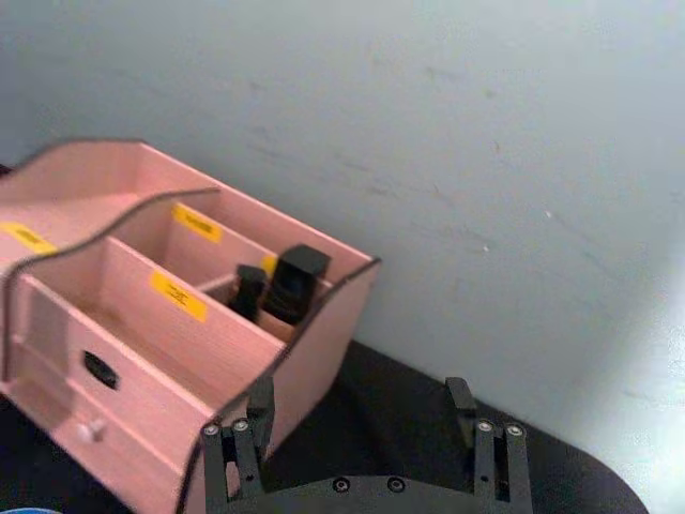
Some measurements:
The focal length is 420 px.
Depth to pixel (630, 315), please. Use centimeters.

38.2 centimeters

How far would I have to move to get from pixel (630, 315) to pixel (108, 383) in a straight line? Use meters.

0.423 meters

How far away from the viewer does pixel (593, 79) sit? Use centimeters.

34.0 centimeters

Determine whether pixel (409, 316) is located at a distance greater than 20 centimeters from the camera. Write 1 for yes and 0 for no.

1

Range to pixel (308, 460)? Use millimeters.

309 millimeters

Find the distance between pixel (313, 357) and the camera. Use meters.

0.288 meters

